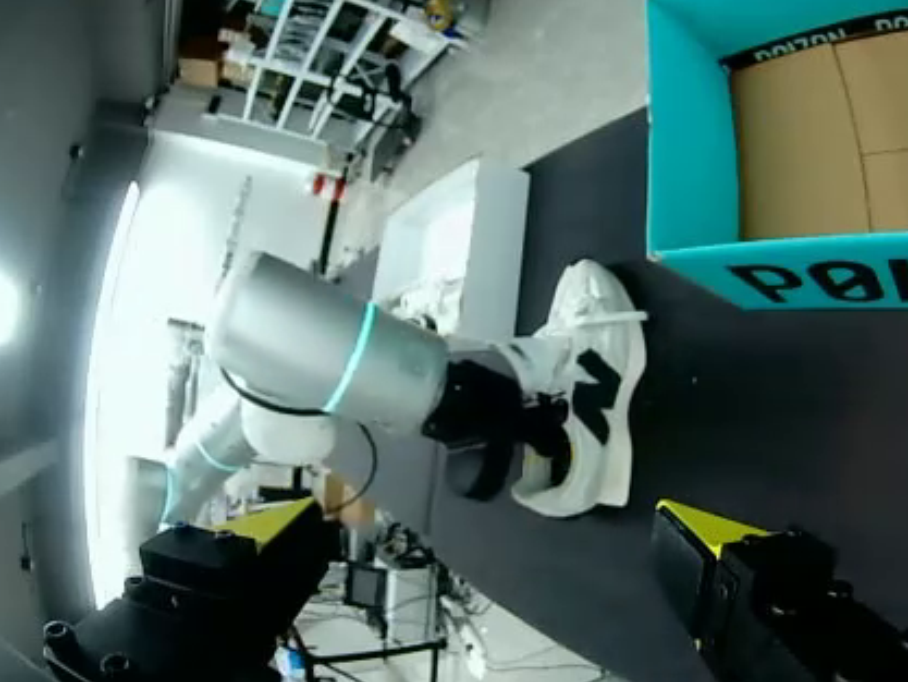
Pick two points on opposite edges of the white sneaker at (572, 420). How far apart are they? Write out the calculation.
Actual size: about 27.7 cm
Opposite edges: (572, 266), (572, 515)
Apparent size = 515 - 266 = 249 px
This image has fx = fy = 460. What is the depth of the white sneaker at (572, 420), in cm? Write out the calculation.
Depth = focal length * actual size / apparent size = 460 * 27.7 / 249 = 51.2 cm
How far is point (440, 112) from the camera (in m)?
3.18
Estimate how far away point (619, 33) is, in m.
1.69
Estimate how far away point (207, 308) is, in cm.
414.9
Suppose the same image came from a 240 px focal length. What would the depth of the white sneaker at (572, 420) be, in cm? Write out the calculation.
Depth = focal length * actual size / apparent size = 240 * 27.7 / 249 = 26.7 cm
